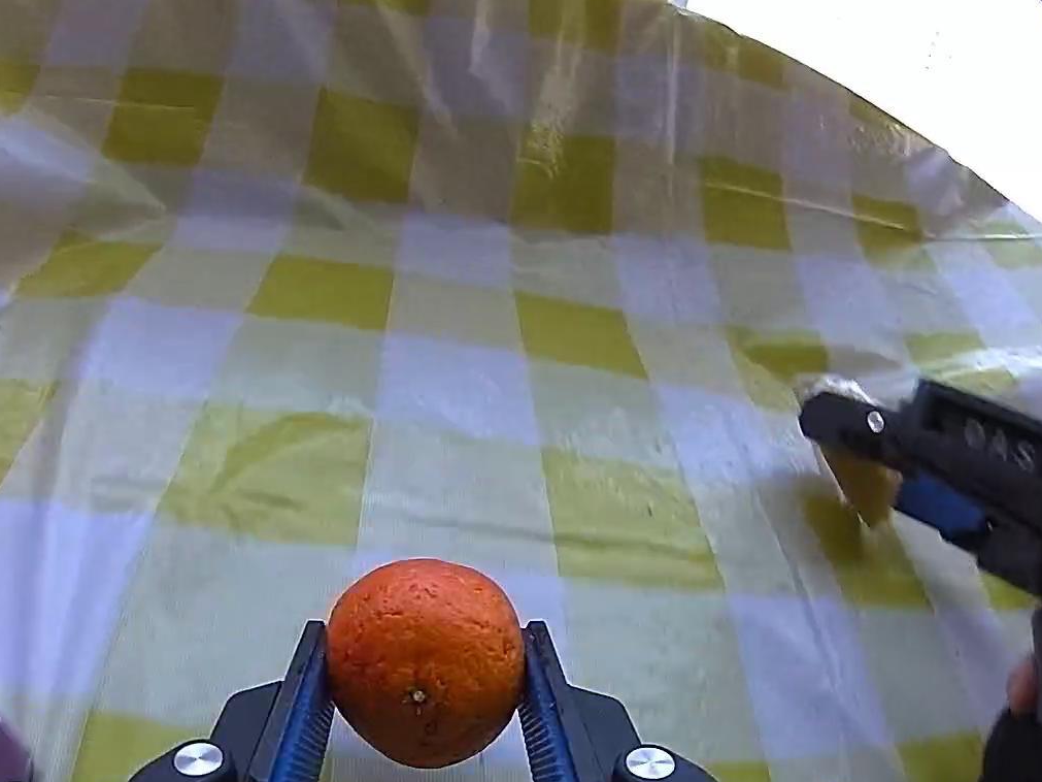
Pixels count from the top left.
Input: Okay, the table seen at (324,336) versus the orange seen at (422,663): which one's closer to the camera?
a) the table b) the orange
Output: b
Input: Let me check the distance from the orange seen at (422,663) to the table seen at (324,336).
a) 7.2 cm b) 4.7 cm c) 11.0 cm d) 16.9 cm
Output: d
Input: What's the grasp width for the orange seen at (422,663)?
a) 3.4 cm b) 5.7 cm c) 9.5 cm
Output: a
